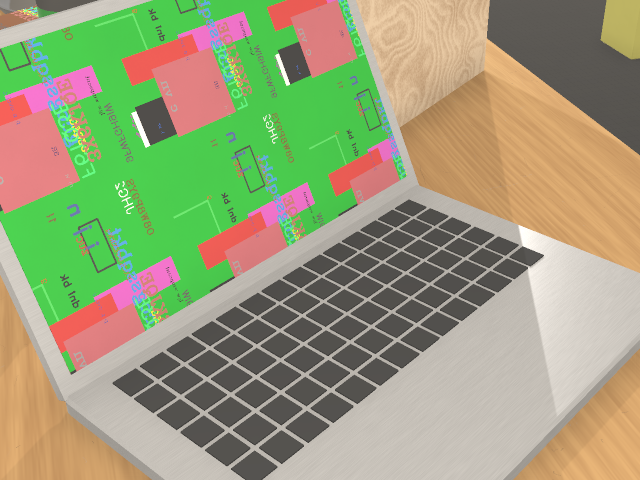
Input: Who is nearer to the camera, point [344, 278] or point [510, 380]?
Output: That's point [510, 380].
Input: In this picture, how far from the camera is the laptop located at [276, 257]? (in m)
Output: 0.599 m from the camera.
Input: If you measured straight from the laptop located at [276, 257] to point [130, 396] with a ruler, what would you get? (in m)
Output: It comes to 0.144 m.
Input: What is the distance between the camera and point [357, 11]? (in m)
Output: Depth: 0.659 m.
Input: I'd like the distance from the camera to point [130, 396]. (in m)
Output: 0.498 m or so.
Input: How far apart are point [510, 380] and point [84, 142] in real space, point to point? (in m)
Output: About 0.268 m, straight-line.
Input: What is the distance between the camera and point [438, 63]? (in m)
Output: 0.821 m, roughly.
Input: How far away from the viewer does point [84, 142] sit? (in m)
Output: Approximately 0.514 m.
